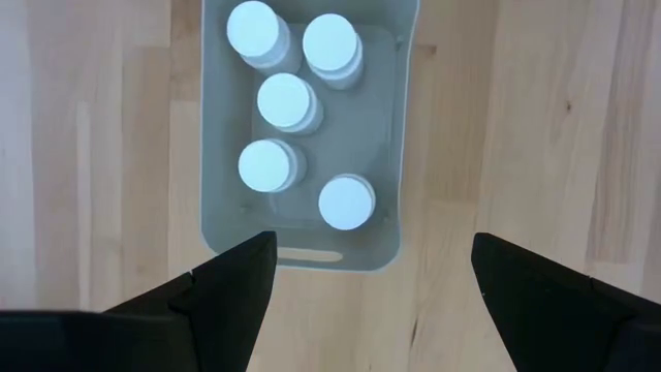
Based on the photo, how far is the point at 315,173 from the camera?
300 mm

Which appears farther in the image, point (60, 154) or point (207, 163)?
point (60, 154)

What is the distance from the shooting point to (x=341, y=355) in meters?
0.32

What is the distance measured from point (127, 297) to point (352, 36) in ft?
1.05

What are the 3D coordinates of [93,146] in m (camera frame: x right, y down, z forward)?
(-0.231, -0.041, 0.319)

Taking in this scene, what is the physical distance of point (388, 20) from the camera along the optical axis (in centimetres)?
27.7

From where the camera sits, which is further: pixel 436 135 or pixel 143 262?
pixel 143 262

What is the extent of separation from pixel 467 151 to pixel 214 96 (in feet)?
0.68

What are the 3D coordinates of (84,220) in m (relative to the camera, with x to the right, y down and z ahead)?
(-0.246, 0.031, 0.327)

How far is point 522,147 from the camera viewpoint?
0.927 feet

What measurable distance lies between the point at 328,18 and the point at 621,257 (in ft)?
1.02

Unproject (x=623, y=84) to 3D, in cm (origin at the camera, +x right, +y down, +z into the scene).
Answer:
(23.7, -8.6, 27.1)

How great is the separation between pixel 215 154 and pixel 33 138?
0.23 metres

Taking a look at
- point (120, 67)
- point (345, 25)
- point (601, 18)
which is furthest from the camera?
point (120, 67)

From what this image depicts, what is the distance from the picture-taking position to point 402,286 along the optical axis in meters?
0.30

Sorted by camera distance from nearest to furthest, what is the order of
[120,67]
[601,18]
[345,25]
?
1. [345,25]
2. [601,18]
3. [120,67]

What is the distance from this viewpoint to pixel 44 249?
33.3 cm

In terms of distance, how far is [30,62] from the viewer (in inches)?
12.48

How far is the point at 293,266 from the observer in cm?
23.3

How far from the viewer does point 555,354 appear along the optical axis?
68 millimetres

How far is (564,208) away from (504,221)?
51 mm

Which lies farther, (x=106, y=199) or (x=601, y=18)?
(x=106, y=199)

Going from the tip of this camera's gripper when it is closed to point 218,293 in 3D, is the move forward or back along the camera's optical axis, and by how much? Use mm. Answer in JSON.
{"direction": "back", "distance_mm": 37}

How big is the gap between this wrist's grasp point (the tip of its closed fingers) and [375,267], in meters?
0.13

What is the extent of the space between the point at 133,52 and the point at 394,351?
369 mm

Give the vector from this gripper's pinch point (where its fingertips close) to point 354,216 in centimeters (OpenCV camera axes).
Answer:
(0.4, -0.1, 11.6)

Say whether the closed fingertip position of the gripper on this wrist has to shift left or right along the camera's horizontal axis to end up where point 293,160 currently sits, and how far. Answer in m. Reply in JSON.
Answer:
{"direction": "left", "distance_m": 0.038}
